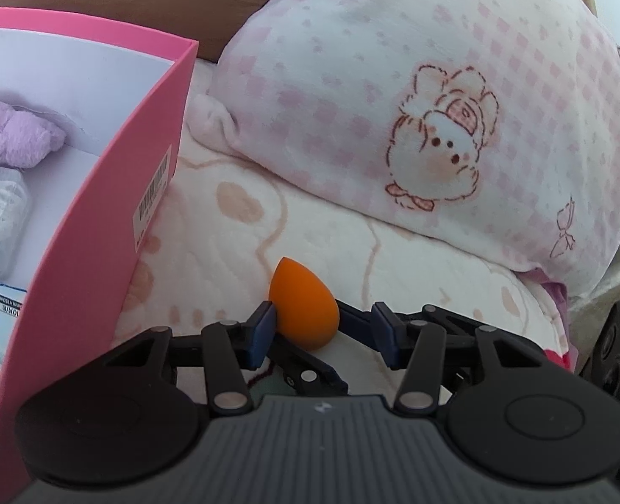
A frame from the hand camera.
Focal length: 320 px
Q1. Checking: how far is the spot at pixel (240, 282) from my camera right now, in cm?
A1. 19.2

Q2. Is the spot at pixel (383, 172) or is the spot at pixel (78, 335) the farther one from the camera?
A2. spot at pixel (383, 172)

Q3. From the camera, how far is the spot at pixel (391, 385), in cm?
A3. 19.6

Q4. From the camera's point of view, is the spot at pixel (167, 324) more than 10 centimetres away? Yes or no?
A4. Yes.

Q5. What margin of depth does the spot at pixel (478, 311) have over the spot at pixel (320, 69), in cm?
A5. 6.9

